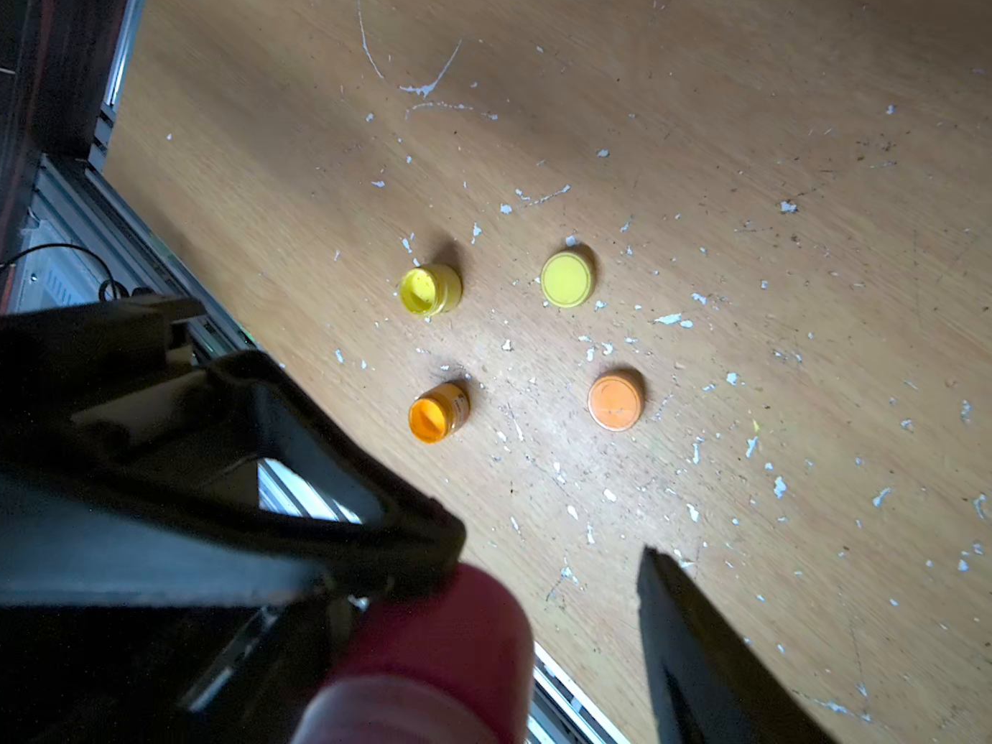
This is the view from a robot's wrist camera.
Suppose the orange lid at pixel (615, 401) is moved to where the open yellow jar at pixel (430, 290) now sits. Which way does it go in the image, right or left?
=> left
To crop the orange lid at pixel (615, 401) out of this picture while leaving the open orange jar at pixel (437, 412) in, which edge, right or left, should the crop come from?
=> right
